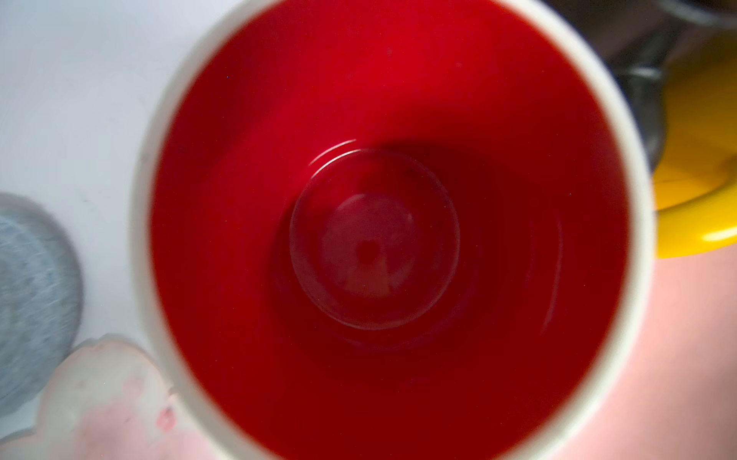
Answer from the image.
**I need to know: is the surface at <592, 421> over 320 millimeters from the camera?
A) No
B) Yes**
A) No

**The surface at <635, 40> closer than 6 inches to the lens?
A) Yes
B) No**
A) Yes

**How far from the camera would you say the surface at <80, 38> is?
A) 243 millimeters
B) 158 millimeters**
B) 158 millimeters

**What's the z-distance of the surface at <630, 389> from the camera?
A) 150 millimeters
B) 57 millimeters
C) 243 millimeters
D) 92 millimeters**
A) 150 millimeters

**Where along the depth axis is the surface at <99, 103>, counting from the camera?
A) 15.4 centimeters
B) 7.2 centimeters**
A) 15.4 centimeters

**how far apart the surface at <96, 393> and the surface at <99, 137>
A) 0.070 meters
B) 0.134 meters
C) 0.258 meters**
B) 0.134 meters

